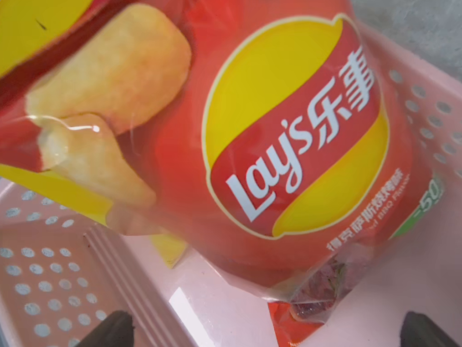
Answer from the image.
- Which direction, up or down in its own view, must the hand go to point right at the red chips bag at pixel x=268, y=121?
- Up.
